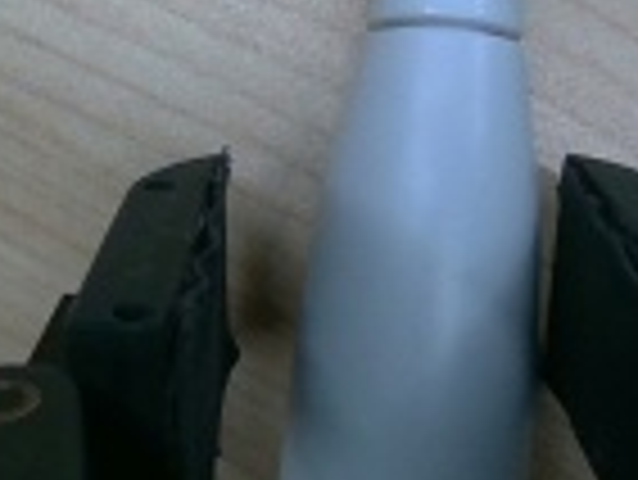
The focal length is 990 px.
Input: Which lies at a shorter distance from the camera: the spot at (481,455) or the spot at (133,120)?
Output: The spot at (481,455)
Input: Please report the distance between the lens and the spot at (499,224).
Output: Roughly 8.5 centimeters
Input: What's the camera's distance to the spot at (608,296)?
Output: Roughly 8.1 centimeters
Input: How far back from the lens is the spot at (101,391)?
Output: Roughly 7.0 centimeters
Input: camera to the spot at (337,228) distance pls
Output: Roughly 8.7 centimeters
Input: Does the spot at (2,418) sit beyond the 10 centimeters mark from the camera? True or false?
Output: False
